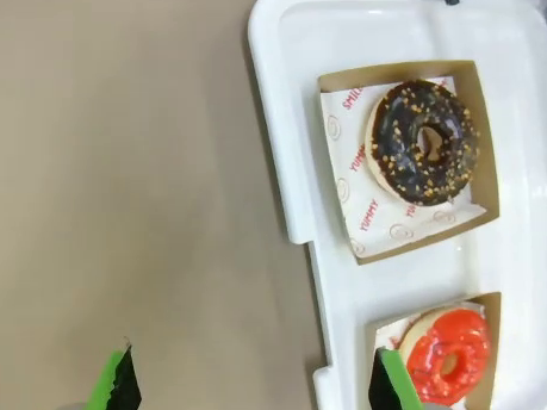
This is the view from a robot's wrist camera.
the chocolate donut seen at x=424, y=142 camera distance: 30.8 centimeters
the red donut seen at x=447, y=355 depth estimate: 32.4 centimeters
the point at x=98, y=22 z distance from camera: 26.0 centimeters
estimated depth of the point at x=128, y=248: 27.8 centimeters
the chocolate donut seen at x=424, y=142 ↔ the red donut seen at x=447, y=355 distance: 17.4 centimeters
